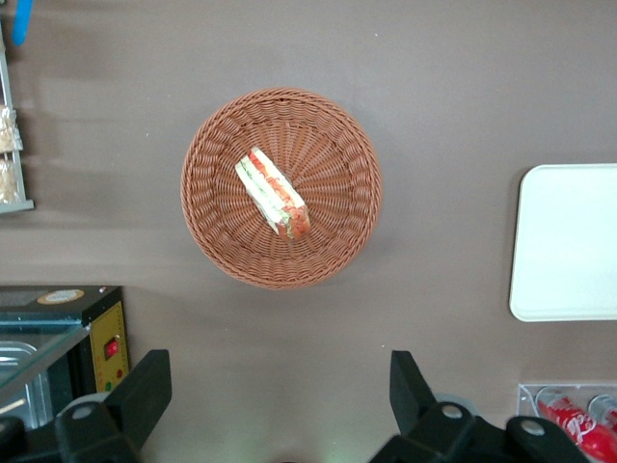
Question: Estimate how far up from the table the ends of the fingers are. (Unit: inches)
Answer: 17.8 inches.

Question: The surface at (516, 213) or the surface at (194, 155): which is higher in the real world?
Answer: The surface at (194, 155).

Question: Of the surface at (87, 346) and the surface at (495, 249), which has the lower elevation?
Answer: The surface at (495, 249).

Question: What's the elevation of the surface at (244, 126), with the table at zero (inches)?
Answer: 0.6 inches.

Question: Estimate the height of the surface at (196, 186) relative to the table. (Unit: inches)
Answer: 1.6 inches.

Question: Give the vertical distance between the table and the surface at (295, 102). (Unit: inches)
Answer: 1.8 inches.

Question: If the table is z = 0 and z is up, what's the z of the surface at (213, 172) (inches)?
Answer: 0.6 inches.

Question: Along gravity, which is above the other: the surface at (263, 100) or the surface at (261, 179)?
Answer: The surface at (261, 179).

